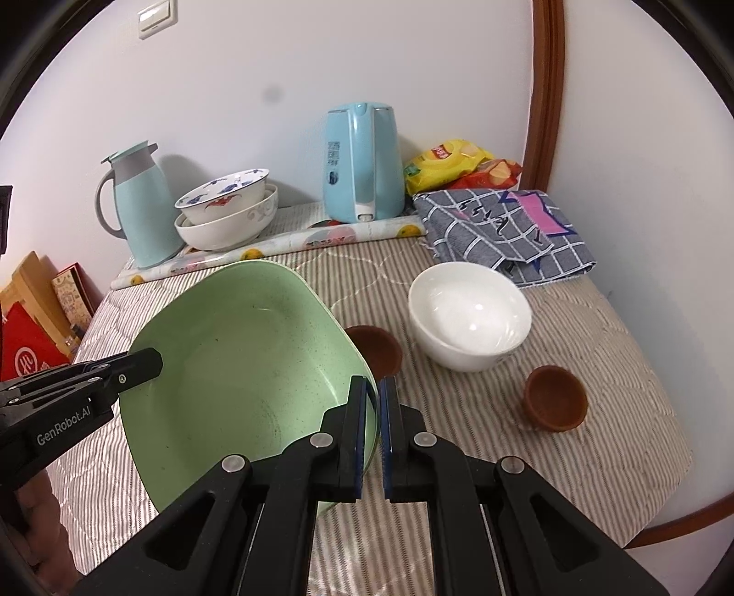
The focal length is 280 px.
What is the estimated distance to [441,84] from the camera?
16.57 inches

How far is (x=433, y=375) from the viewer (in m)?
0.271

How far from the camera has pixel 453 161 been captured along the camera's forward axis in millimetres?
452

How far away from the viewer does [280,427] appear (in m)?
0.139

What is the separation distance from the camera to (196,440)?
0.131 m

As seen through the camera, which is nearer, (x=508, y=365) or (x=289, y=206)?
(x=508, y=365)

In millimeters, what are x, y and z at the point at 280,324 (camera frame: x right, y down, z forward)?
(-54, 7, 161)

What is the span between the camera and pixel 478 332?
0.945 feet

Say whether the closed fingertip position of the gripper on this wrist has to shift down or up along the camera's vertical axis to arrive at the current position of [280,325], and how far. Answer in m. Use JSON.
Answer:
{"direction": "up", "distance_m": 0.029}

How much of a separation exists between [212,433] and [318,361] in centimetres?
8.0

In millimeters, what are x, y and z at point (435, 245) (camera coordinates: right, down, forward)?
(88, -95, 385)

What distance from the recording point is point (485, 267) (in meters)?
0.289

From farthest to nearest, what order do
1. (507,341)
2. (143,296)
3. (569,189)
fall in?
(569,189) > (143,296) > (507,341)

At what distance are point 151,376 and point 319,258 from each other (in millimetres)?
307

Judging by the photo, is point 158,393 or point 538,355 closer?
point 158,393

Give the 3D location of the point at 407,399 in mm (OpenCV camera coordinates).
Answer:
(32, 80, 252)

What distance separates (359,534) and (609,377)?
0.323 m

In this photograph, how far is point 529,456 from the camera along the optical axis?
0.668 feet

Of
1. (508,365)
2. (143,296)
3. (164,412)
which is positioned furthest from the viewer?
(143,296)

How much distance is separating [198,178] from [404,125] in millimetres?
443

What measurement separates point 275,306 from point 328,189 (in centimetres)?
34.4

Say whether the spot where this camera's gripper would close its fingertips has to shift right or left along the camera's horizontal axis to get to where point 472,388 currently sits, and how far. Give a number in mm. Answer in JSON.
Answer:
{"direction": "right", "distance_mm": 97}

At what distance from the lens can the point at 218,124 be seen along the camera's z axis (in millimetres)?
399

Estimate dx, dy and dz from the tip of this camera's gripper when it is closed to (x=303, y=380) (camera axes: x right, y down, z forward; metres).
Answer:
(-0.039, 0.000, 0.017)

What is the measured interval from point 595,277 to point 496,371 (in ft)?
1.404

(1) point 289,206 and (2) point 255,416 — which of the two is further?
(1) point 289,206

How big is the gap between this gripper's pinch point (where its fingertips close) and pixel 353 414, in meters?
0.038
